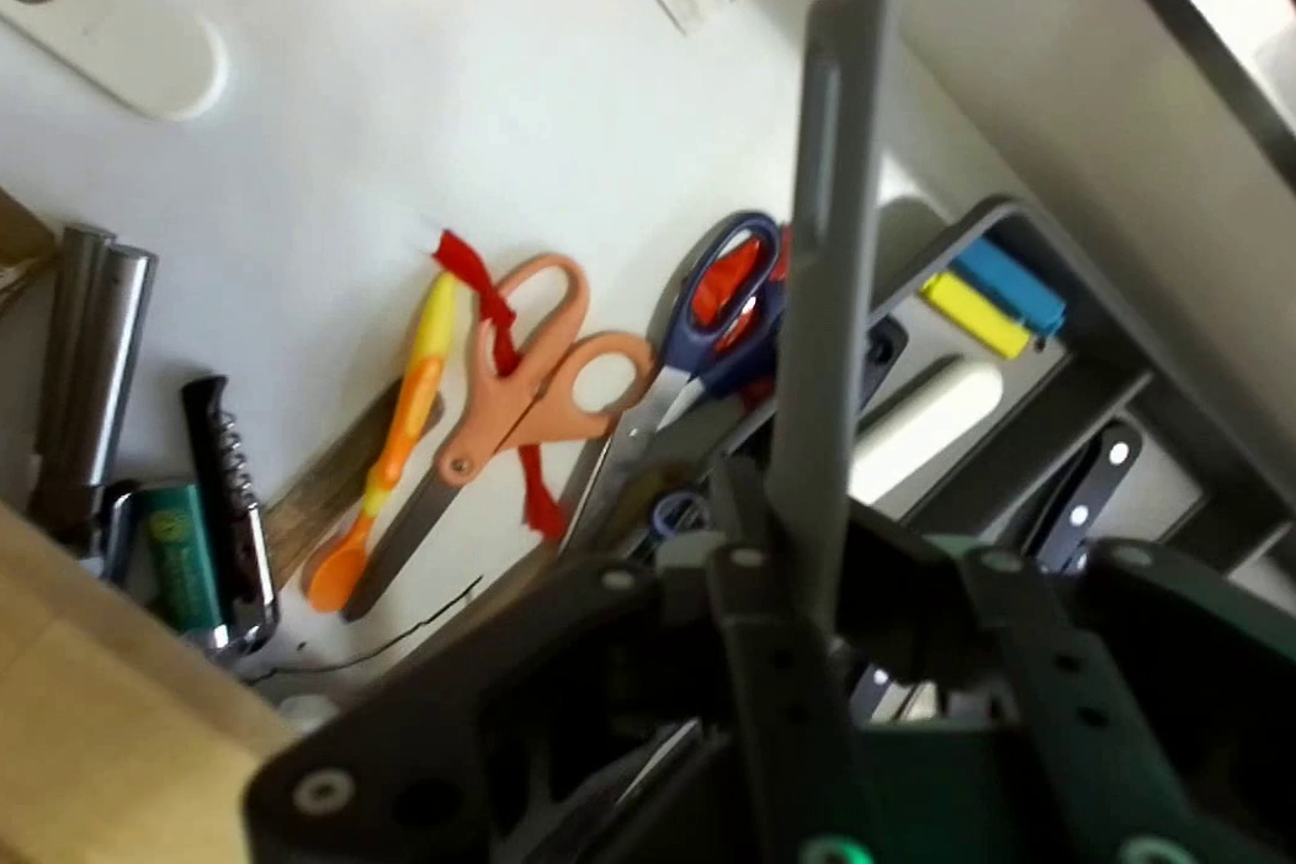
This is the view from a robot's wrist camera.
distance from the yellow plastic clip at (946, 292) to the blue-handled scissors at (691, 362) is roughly 11.4 cm
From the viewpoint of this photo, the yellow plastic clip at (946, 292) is 39.1 cm away.
